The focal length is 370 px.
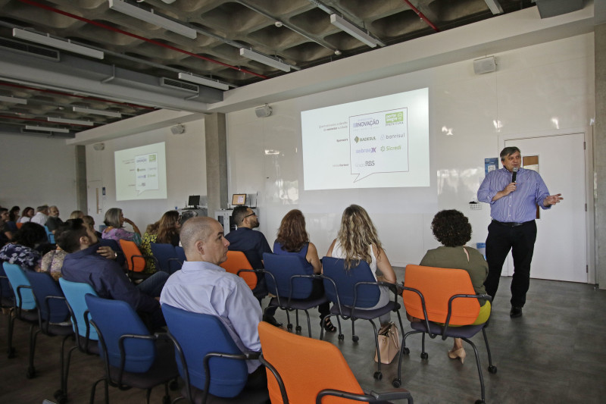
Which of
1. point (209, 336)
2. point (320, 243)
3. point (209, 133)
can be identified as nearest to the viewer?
point (209, 336)

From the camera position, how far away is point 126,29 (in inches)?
226

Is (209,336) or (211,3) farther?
(211,3)

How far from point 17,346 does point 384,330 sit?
3234mm

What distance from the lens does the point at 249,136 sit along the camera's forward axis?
862 cm

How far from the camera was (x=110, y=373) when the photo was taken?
1925 millimetres

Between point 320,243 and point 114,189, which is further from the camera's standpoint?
point 114,189

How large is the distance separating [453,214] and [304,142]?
5267 mm

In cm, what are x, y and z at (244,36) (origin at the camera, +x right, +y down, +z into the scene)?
(-90, -253, 575)

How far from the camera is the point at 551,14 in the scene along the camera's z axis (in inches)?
177

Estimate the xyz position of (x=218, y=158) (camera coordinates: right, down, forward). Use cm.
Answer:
(-199, -104, 884)

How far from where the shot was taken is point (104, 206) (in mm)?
12680

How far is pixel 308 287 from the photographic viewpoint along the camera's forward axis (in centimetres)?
293

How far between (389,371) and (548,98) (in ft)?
14.8

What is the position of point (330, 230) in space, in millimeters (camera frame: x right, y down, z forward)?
(545, 552, 7379)

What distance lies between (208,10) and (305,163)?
135 inches

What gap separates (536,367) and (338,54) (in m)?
5.60

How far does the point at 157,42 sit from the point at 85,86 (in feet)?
6.73

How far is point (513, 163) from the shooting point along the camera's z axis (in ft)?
11.9

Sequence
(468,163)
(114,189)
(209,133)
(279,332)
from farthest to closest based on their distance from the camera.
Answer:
(114,189)
(209,133)
(468,163)
(279,332)

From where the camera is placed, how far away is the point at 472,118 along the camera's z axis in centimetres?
570

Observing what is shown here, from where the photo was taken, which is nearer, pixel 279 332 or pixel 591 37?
pixel 279 332

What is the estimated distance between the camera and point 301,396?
51.5 inches
